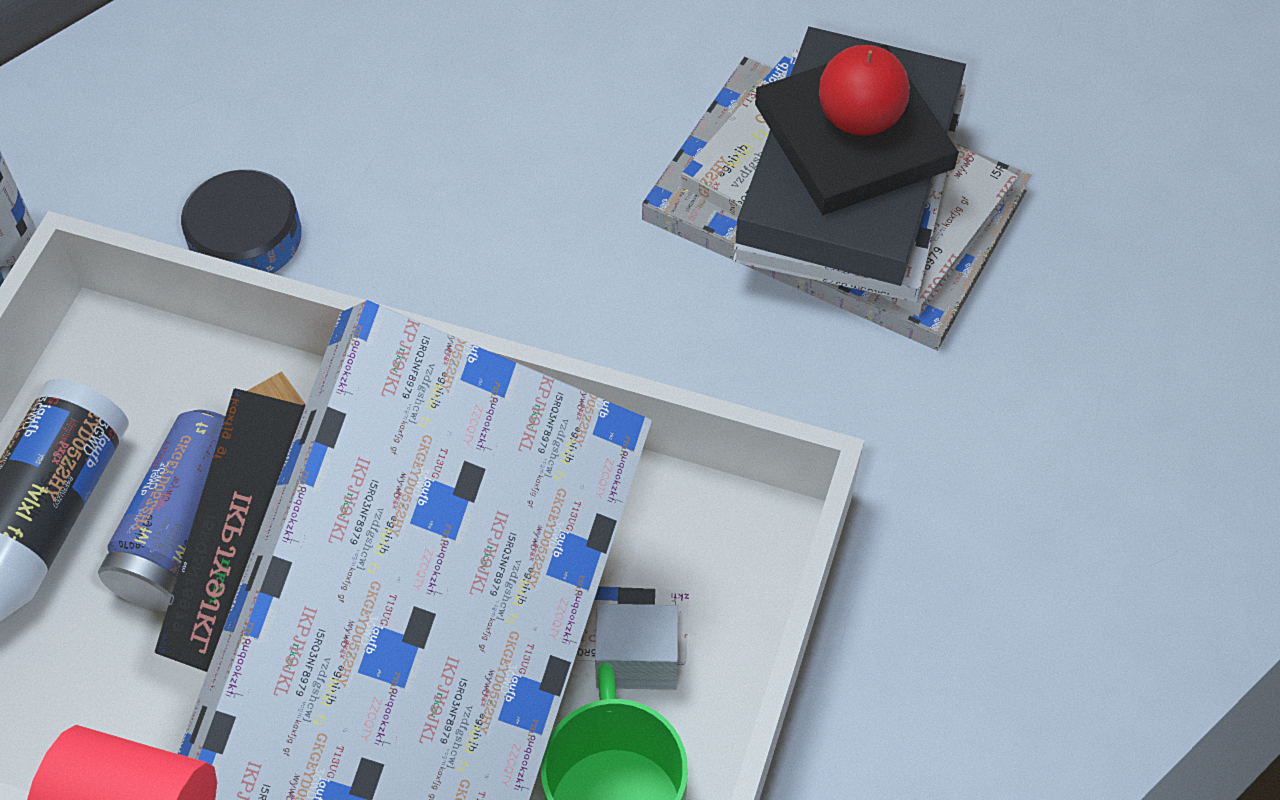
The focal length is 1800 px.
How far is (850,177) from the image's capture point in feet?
4.145

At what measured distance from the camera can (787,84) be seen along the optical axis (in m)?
1.308

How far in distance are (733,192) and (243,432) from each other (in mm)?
437

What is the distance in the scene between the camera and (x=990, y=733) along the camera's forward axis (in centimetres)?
115.8

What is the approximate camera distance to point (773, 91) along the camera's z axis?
4.280ft

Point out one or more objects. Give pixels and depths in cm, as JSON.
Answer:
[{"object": "can", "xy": [243, 220], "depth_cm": 132.9}, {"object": "box", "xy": [846, 156], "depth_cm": 127.3}]

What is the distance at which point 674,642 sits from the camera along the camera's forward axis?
3.728 ft

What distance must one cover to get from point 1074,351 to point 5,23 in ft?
2.957

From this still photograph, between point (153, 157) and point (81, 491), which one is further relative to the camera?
point (153, 157)

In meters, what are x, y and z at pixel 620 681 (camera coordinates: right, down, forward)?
(-0.013, 0.181, 1.159)

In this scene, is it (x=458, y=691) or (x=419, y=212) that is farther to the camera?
(x=419, y=212)

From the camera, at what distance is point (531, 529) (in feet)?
3.385

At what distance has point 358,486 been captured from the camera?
992 mm

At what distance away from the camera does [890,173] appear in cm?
126.5

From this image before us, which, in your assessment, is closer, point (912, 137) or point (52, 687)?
point (52, 687)

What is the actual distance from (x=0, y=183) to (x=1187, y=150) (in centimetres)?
89.6

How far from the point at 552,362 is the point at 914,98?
1.091 ft

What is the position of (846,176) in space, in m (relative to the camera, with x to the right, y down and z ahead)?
(0.145, -0.157, 1.264)
